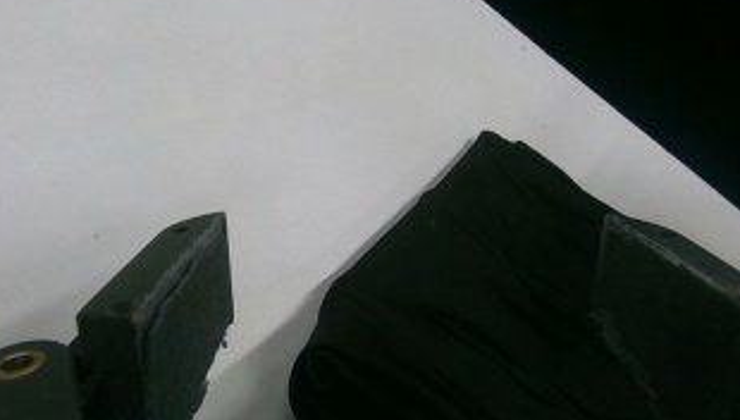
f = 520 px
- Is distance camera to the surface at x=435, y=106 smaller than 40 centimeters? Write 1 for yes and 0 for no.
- 1
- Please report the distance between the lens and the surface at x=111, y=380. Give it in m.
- Estimated at 0.062 meters.
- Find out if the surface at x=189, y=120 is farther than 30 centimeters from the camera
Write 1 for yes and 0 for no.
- 0
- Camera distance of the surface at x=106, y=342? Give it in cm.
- Roughly 6.1 centimeters from the viewpoint.
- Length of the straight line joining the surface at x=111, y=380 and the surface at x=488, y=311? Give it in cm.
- It comes to 15.5 centimeters.
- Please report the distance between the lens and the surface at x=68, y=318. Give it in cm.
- It's about 13.0 centimeters away.
